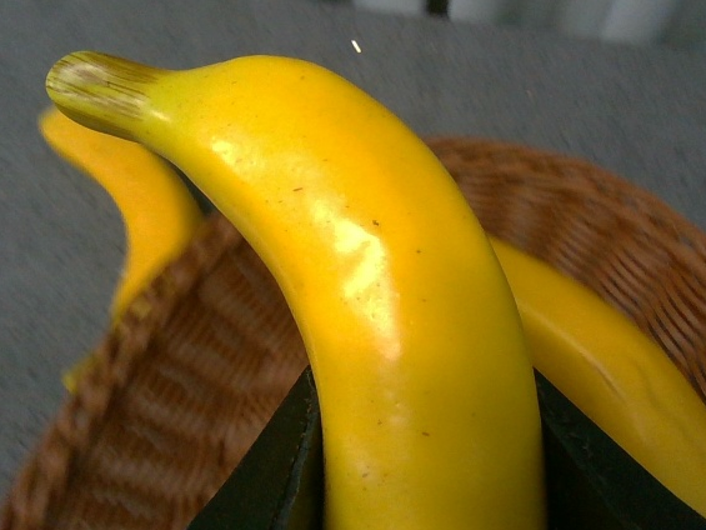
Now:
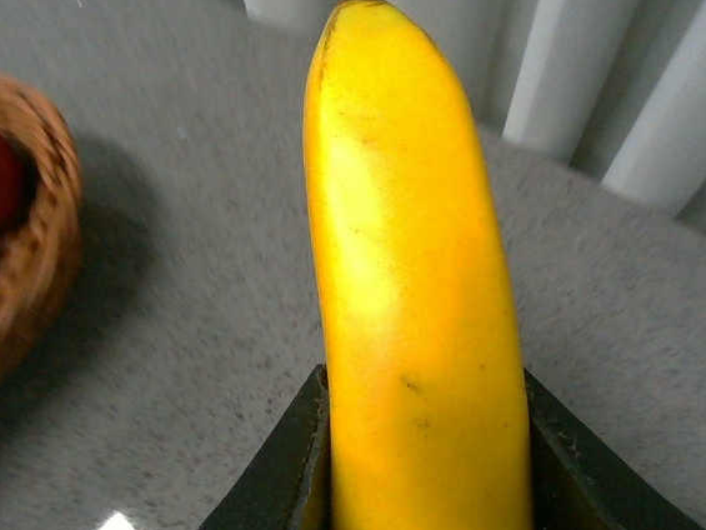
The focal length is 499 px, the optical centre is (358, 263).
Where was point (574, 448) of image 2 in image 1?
on the gripper
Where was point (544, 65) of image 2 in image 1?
out of view
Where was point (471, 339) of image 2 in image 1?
moved
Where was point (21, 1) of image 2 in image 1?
out of view
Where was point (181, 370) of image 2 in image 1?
out of view
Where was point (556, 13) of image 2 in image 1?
out of view
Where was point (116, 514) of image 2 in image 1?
out of view
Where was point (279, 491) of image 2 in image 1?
on the gripper
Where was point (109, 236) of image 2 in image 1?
out of view
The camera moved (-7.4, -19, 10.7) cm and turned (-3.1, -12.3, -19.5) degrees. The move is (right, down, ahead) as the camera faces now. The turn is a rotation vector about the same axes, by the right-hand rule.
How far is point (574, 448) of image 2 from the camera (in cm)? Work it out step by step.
Same point in image 1: it moves with the camera, so can't triangulate
Depth by eye ~ 7.2 cm
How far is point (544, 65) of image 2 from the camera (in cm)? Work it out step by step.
Same point in image 1: out of view, so can't triangulate
Depth by eye ~ 29.3 cm
